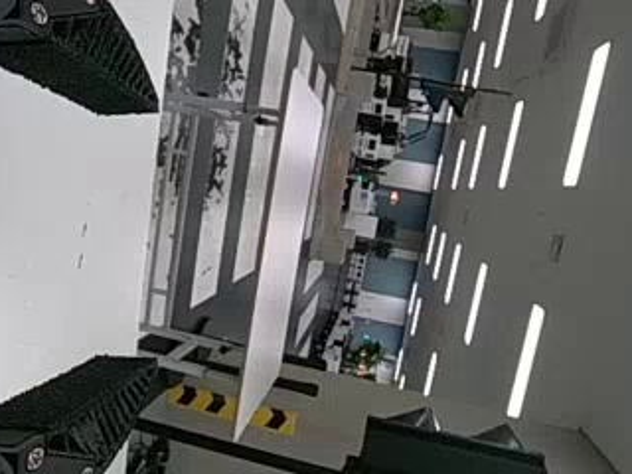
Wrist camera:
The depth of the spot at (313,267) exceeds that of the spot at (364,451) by 5.63 metres.
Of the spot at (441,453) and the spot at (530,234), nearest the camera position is the spot at (441,453).
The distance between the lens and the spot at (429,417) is 1.99 metres.
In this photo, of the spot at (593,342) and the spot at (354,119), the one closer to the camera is the spot at (593,342).
